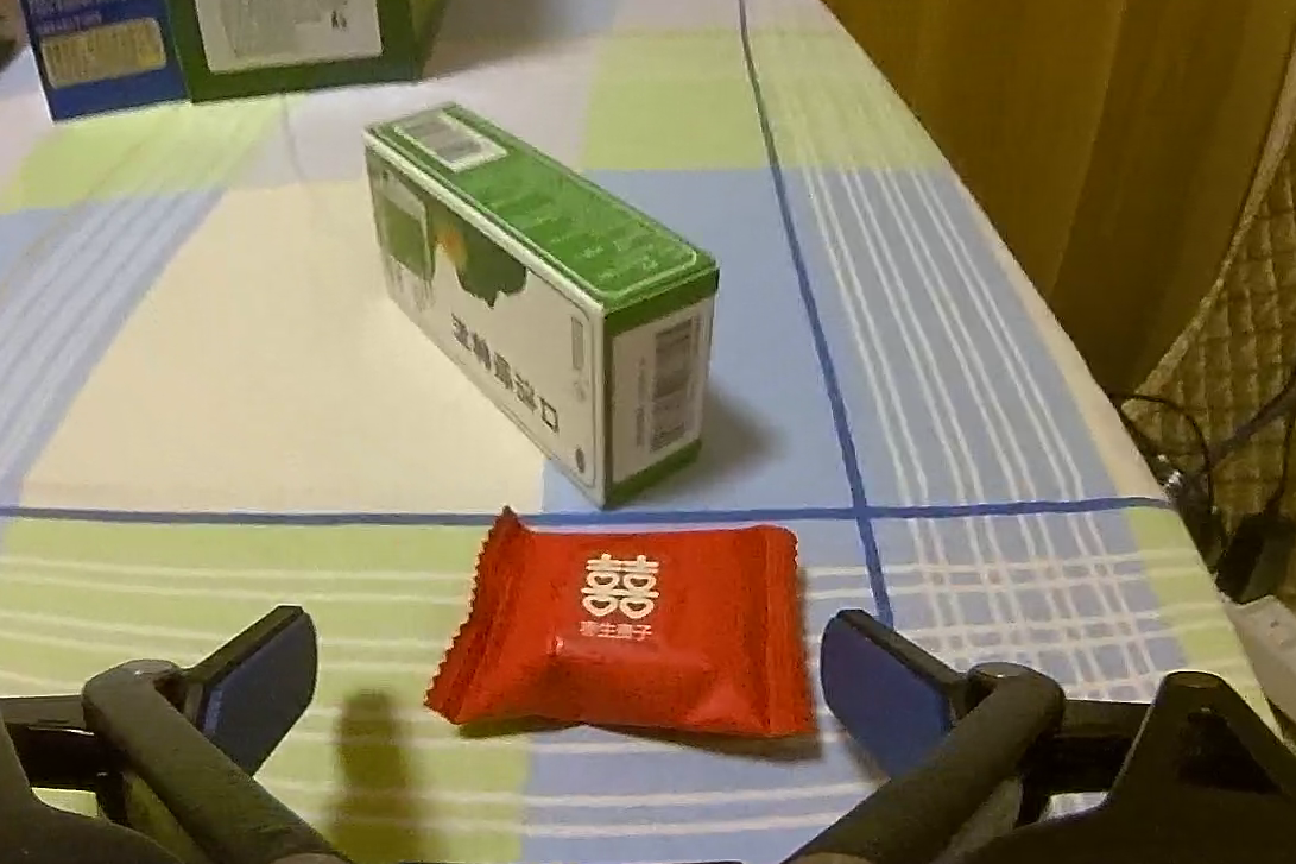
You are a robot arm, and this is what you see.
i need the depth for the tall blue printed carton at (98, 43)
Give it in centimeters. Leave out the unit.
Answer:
39.8
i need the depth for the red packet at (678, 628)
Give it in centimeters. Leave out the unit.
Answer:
16.2
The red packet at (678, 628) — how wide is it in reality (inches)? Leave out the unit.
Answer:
1.5
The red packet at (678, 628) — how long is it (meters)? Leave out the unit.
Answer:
0.065
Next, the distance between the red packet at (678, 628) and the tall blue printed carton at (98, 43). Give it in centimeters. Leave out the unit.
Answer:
43.0
